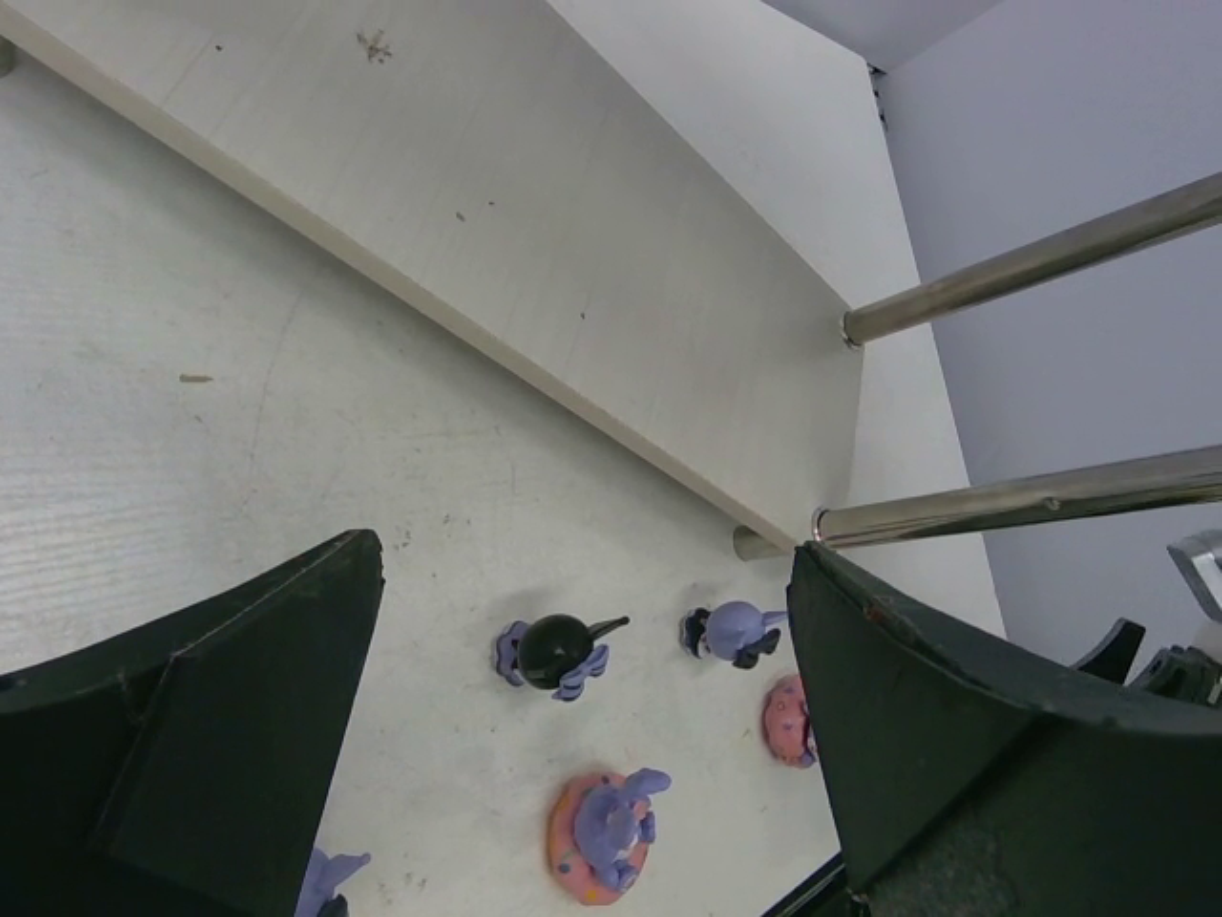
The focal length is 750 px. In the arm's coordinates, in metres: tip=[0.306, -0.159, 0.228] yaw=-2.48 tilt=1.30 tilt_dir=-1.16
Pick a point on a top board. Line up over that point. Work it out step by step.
Top board: pixel (451, 144)
Spot straight below the gripper: (253, 629)
Error right in the image: about 0.032 m
Error up in the image: about 0.212 m
Image right, in the arm's axes = (cos(yaw), sin(yaw)) = (cos(-2.48), sin(-2.48)) = (-0.789, -0.614)
Image up, in the arm's axes = (-sin(yaw), cos(yaw)) = (0.614, -0.789)
Move = error right * image right + error up * image up = 0.032 * (-0.789, -0.614) + 0.212 * (0.614, -0.789) = (0.105, -0.187) m
Goal = tip + move = (0.306, -0.159) + (0.105, -0.187) = (0.411, -0.346) m
Length of the move = sqrt(0.105^2 + (-0.187)^2) = 0.214 m
Lined up to begin with (within 0.02 m)? 0.214 >= 0.02, so no
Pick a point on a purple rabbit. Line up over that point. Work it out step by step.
Purple rabbit: pixel (613, 820)
Spot straight below the gripper: (253, 629)
Error right in the image: about 0.153 m
Error up in the image: about -0.077 m
Image right, in the arm's axes = (cos(yaw), sin(yaw)) = (cos(-2.48), sin(-2.48)) = (-0.789, -0.614)
Image up, in the arm's axes = (-sin(yaw), cos(yaw)) = (0.614, -0.789)
Move = error right * image right + error up * image up = 0.153 * (-0.789, -0.614) + (-0.077) * (0.614, -0.789) = (-0.168, -0.033) m
Goal = tip + move = (0.306, -0.159) + (-0.168, -0.033) = (0.138, -0.192) m
Length of the move = sqrt((-0.168)^2 + (-0.033)^2) = 0.171 m
Lined up to begin with (within 0.02 m)? 0.171 >= 0.02, so no
